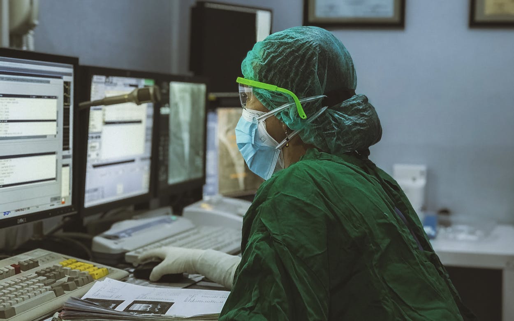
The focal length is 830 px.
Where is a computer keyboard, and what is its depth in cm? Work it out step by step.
Position in the image: (197, 240)
Edges: (125, 254), (240, 236)
Apparent span = sqrt((240 - 125)**2 + (254 - 236)**2) = 116 px
Physical span ~ 30.0 cm
Distance = focal length * physical span / apparent span = 830 * 30.0 / 116 = 214.7 cm
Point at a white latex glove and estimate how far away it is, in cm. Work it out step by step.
Position in the image: (193, 264)
Edges: (137, 257), (235, 268)
Apparent span = sqrt((235 - 137)**2 + (268 - 257)**2) = 99 px
Physical span ~ 21.7 cm
Distance = focal length * physical span / apparent span = 830 * 21.7 / 99 = 181.9 cm
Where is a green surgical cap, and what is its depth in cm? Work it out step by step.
Position in the image: (312, 78)
Edges: (267, 37), (368, 147)
Apparent span = sqrt((368 - 267)**2 + (147 - 37)**2) = 149 px
Physical span ~ 29.8 cm
Distance = focal length * physical span / apparent span = 830 * 29.8 / 149 = 166.0 cm
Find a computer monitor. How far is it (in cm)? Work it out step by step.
Position in the image: (116, 141)
Edges: (115, 207), (118, 69)
Apparent span = sqrt((118 - 115)**2 + (207 - 69)**2) = 138 px
Physical span ~ 36.0 cm
Distance = focal length * physical span / apparent span = 830 * 36.0 / 138 = 216.5 cm
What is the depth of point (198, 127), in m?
2.602
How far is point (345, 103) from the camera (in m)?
1.651
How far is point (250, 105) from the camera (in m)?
1.737
